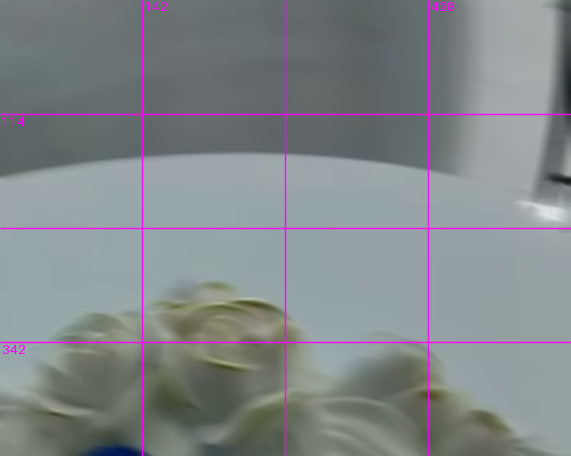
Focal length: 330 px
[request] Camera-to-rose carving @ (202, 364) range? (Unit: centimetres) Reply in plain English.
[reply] 9.7cm or so.
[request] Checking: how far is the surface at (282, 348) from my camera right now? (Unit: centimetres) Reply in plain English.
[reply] It's about 10.4cm away.
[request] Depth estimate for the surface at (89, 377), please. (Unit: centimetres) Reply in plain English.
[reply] Close to 9.2cm.
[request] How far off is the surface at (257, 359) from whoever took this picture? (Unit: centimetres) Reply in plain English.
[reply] Somewhere near 10.0cm.
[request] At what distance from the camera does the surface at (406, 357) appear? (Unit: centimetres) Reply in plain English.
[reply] About 10.5cm from the camera.
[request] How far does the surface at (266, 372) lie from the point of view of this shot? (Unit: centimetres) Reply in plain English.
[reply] I'd say 9.8cm.
